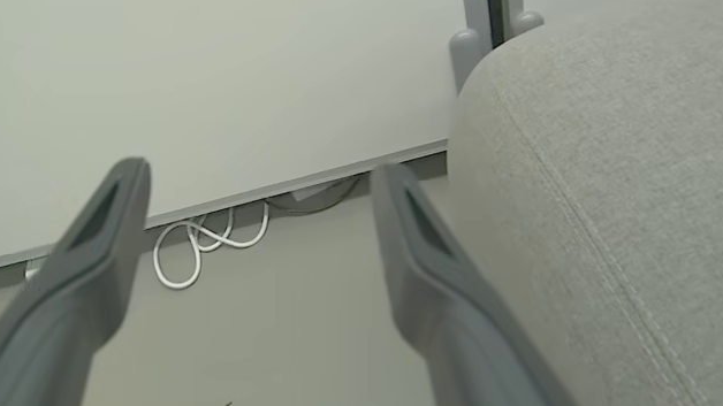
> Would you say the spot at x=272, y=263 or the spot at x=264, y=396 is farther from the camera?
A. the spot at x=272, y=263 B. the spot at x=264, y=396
A.
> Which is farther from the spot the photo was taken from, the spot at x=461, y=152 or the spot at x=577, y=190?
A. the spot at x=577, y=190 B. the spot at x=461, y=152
B.
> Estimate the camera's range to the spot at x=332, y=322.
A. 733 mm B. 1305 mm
A.
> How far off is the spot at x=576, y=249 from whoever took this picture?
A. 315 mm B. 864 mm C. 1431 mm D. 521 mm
A.
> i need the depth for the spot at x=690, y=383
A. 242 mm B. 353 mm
A.
